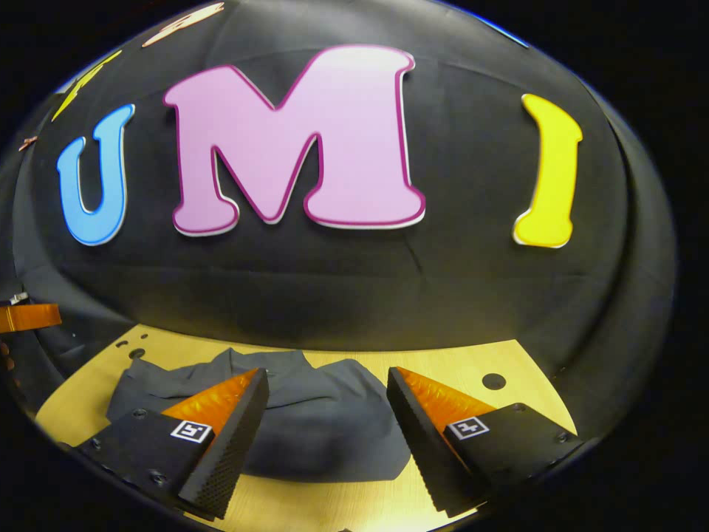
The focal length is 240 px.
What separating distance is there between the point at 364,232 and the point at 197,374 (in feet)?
1.53

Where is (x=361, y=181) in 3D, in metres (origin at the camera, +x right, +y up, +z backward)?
(0.012, 0.123, -0.289)

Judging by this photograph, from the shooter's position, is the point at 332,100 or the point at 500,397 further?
the point at 500,397

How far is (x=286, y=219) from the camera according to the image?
311 millimetres

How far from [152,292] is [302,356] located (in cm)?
37.9

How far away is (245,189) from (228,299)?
0.794 ft

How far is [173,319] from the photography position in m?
0.44

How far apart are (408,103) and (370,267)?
0.28 m

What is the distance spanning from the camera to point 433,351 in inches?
20.28

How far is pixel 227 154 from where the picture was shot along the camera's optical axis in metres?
0.25

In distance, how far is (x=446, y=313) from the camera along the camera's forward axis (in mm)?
439

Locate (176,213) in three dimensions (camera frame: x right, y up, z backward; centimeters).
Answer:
(-27.0, 9.6, -28.5)

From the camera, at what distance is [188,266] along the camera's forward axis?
13.65 inches

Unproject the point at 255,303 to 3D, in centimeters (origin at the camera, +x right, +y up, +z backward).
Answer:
(-18.1, -7.8, -40.5)

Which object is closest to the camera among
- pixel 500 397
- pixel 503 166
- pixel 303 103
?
pixel 303 103

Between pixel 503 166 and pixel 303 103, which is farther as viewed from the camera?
pixel 503 166

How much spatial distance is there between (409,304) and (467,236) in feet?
0.55

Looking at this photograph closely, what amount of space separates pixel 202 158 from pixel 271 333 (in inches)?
15.79

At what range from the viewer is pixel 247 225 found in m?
0.31

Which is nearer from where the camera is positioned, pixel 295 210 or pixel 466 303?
pixel 295 210

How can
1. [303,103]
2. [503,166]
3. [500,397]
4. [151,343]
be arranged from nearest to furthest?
[303,103]
[503,166]
[500,397]
[151,343]

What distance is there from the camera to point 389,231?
33.1 cm

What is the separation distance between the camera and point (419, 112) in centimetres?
24.7
